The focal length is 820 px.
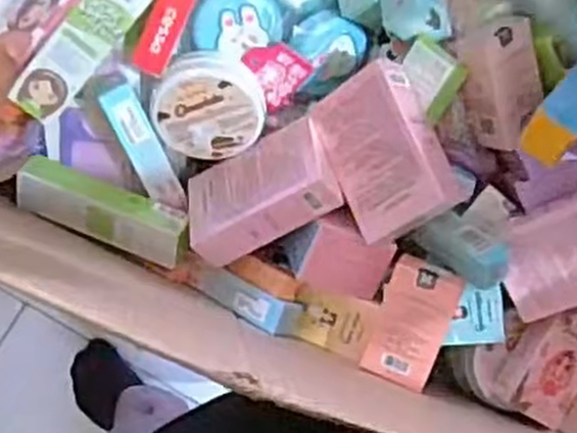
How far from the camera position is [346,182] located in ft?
1.84

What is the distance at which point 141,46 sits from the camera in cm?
54.8

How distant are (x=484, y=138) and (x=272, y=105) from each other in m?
0.15

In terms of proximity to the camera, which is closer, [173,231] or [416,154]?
[416,154]

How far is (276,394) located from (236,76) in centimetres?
24.5

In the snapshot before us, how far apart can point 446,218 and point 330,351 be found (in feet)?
0.43

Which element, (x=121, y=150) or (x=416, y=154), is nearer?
(x=416, y=154)

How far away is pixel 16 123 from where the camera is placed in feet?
1.92

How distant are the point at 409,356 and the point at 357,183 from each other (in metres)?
0.12

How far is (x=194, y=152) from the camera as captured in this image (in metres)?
0.59

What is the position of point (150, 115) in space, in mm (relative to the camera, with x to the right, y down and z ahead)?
(-96, -70, 571)

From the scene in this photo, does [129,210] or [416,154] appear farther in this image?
[129,210]

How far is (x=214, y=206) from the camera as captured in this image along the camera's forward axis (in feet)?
1.91

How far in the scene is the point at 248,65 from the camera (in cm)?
57.4

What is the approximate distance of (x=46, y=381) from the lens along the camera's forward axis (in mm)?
1364

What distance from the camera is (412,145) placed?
520mm

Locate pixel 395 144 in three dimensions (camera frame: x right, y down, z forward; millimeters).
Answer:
(70, -47, 529)

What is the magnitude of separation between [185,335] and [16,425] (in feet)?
3.03

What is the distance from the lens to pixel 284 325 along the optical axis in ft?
1.91

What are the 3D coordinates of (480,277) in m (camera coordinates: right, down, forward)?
(0.130, 0.041, 0.549)

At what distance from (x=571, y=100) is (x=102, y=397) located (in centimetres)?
94.7
